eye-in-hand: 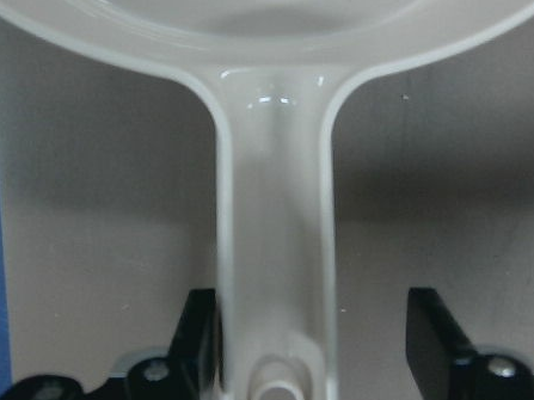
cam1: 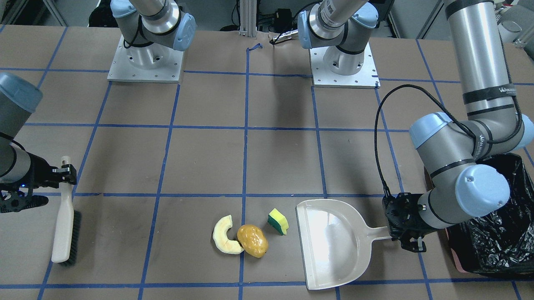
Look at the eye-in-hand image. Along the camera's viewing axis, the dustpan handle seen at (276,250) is 15.9 cm out.
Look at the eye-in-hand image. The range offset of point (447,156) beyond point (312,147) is 6.0 cm.
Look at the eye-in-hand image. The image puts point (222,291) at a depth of 15.2 cm.
